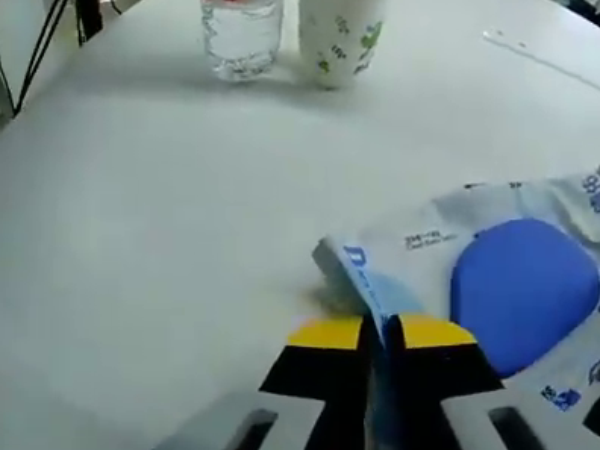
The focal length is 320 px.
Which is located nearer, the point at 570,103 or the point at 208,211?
the point at 208,211

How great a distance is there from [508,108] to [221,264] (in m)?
0.255

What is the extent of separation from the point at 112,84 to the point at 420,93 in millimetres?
254

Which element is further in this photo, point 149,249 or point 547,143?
point 547,143

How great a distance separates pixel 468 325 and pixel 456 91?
196 mm

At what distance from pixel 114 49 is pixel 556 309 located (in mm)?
404

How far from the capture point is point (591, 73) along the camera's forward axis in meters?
0.300

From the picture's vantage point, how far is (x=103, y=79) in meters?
0.220

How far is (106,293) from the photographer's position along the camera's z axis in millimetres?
137

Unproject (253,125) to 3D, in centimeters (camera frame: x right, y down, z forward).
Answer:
(-3.1, -6.1, 19.4)

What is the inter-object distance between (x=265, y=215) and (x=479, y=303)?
0.364 ft

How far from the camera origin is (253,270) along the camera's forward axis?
147 millimetres

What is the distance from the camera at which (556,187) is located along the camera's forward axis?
15.6cm

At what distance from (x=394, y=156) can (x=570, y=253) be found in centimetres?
12.4

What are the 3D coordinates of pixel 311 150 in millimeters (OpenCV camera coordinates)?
(6, -43, 185)

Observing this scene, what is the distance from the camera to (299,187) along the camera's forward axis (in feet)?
0.564

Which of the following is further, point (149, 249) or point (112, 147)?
point (112, 147)

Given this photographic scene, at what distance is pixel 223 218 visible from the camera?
0.160 metres

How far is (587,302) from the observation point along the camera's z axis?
0.125 metres

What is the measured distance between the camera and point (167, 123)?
0.194 meters

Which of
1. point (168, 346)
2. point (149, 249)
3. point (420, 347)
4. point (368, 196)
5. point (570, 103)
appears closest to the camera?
point (420, 347)

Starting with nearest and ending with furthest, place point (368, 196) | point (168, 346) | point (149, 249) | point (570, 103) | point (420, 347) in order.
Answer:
point (420, 347) < point (168, 346) < point (149, 249) < point (368, 196) < point (570, 103)

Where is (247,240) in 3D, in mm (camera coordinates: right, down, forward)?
(-25, 8, 155)
